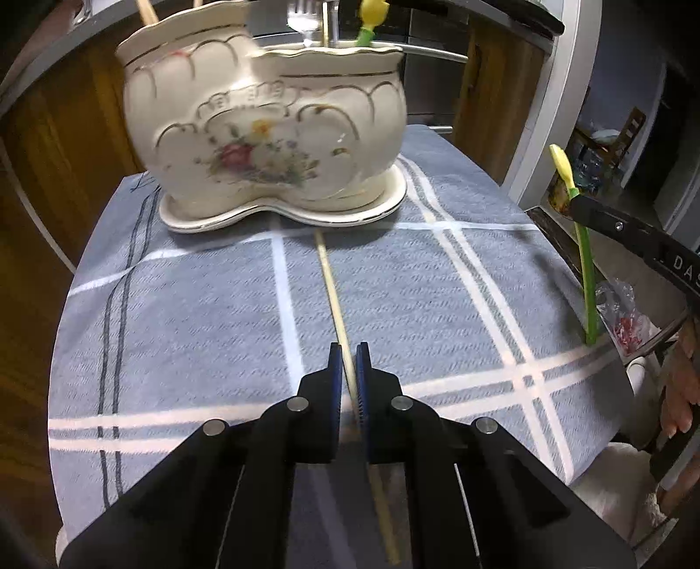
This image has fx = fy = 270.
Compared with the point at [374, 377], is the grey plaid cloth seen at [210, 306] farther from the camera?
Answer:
yes
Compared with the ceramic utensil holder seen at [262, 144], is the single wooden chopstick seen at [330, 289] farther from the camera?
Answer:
yes
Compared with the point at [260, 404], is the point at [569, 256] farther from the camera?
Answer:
yes
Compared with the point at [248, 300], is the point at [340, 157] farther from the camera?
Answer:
no
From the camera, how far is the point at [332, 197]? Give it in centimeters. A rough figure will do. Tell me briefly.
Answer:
I'd say 15 cm.
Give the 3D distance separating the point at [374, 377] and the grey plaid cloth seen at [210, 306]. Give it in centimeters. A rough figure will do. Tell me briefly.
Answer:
My estimate is 11 cm.
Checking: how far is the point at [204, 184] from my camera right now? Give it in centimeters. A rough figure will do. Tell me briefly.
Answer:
Around 14 cm.
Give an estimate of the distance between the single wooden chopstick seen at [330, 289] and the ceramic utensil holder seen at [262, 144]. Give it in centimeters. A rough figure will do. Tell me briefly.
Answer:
I'd say 9 cm.
